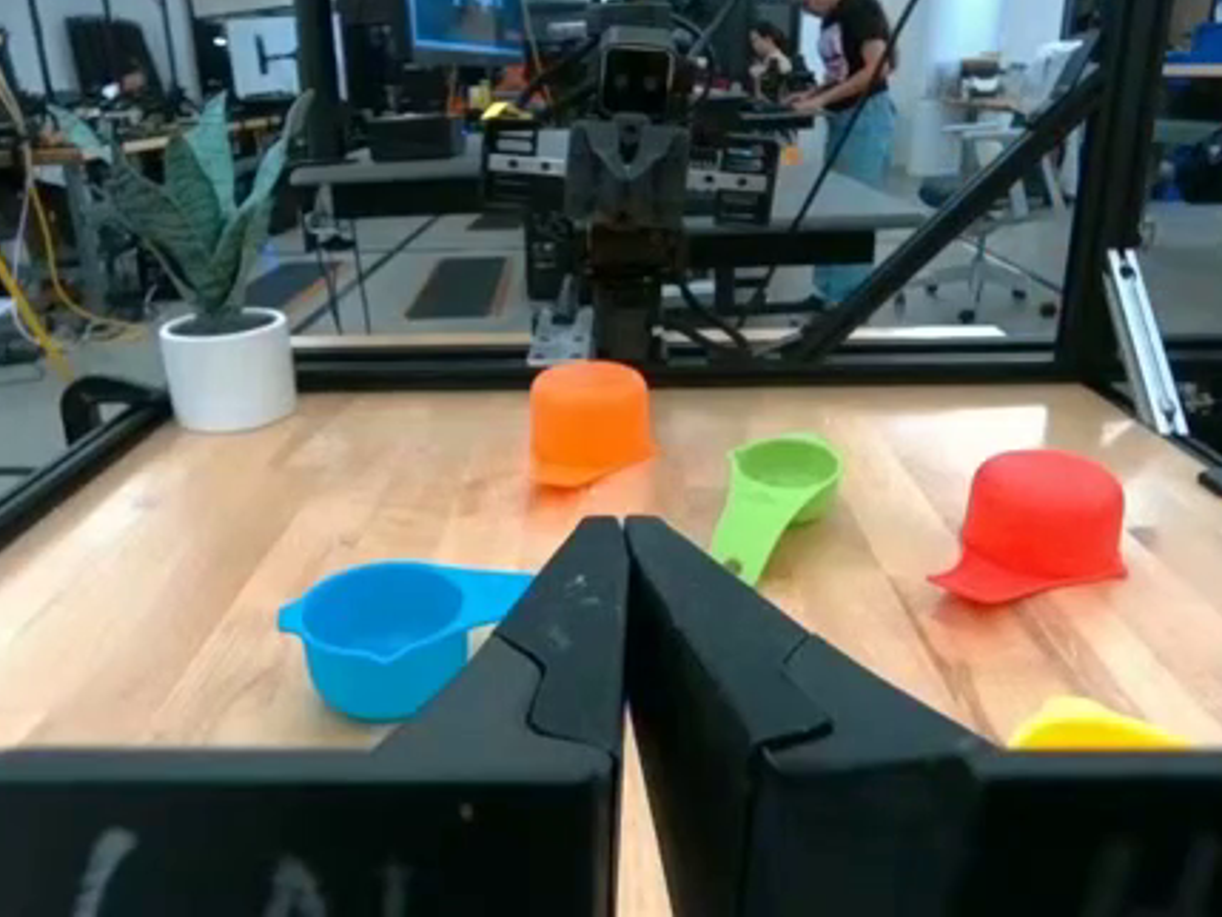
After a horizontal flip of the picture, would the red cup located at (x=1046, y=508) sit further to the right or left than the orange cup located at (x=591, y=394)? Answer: Left
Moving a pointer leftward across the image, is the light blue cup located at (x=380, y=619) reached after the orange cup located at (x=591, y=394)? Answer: Yes
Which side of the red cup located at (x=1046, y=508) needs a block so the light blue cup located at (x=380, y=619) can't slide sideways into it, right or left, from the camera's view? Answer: Left
